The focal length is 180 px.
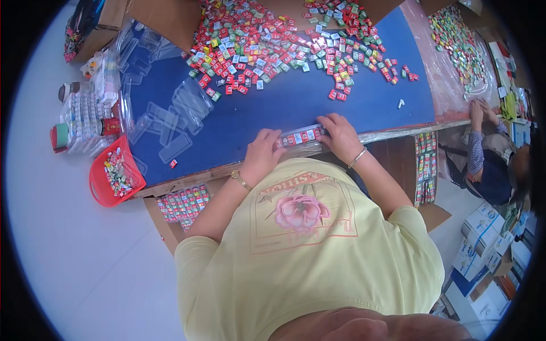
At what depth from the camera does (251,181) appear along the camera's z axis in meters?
0.376

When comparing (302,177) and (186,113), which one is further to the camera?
(186,113)

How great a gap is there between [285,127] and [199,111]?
9.84 inches

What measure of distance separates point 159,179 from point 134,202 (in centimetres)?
36.3

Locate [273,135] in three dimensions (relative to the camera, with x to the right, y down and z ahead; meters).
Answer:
(-0.002, -0.092, 0.424)

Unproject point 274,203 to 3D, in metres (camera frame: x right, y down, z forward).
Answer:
(0.000, 0.045, 0.263)

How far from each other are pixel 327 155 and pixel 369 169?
0.447 ft

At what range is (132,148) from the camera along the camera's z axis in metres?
0.492

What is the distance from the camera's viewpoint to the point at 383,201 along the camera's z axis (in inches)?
13.01

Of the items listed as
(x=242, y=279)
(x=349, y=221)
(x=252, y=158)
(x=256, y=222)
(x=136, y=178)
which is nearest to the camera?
(x=242, y=279)

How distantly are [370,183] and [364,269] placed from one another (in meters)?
0.227

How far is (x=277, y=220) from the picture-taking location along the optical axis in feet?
0.787

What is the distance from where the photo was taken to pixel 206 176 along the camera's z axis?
48.2 cm

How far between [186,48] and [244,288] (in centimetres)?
55.4

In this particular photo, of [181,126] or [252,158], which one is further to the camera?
[181,126]

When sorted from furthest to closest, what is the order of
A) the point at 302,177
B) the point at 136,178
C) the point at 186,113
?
the point at 136,178 → the point at 186,113 → the point at 302,177

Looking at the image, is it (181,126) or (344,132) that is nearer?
(344,132)

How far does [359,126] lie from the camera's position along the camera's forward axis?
435 mm

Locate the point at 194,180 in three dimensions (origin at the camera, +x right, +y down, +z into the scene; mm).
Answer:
(-238, 23, 490)

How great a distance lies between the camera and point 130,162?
0.507 m

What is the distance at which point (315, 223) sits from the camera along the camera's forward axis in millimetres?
221

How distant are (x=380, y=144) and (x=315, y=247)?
0.622 m

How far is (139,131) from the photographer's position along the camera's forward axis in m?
0.469
